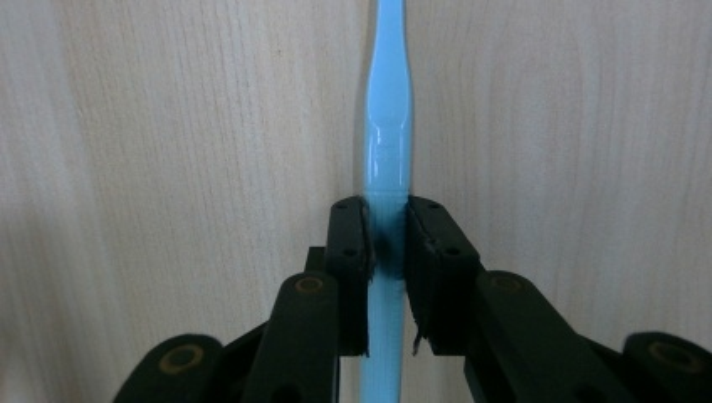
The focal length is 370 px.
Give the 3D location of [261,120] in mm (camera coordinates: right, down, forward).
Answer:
(-27, -23, 102)

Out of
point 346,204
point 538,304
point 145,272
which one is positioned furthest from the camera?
point 145,272

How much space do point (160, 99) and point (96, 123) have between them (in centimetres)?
2.0

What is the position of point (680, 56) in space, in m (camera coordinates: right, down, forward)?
(0.088, -0.039, 0.098)

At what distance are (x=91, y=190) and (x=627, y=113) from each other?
0.16m

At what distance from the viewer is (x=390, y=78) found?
95mm

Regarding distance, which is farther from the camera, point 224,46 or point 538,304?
point 224,46

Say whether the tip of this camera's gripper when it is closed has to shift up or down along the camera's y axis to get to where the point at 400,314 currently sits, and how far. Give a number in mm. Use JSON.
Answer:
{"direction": "down", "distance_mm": 22}

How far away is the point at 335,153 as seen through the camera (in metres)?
0.10

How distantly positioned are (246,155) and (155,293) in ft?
0.17

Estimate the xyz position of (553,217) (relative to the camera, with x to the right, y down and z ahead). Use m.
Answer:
(0.059, 0.005, 0.108)

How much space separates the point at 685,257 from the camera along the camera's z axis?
0.11 m

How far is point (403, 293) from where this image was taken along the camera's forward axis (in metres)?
0.09

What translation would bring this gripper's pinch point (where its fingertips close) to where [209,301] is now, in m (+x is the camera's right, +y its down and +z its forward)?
(-0.056, 0.024, 0.001)

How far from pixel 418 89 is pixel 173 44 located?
0.07 metres

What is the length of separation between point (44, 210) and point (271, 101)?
0.08 m

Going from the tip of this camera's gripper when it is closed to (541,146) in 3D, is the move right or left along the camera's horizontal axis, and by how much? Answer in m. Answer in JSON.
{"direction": "right", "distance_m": 0.043}

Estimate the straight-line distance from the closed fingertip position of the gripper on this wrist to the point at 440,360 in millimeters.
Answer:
46

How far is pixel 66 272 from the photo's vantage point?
112mm

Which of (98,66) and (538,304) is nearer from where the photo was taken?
(538,304)

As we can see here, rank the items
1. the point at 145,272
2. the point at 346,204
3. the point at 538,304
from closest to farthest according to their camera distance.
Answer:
the point at 538,304
the point at 346,204
the point at 145,272

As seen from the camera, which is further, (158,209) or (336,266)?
(158,209)

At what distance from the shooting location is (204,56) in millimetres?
98

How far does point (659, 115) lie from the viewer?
10.2cm

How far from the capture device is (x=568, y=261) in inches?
4.38

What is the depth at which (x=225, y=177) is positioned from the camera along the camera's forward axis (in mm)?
105

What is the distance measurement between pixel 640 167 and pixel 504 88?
47 millimetres
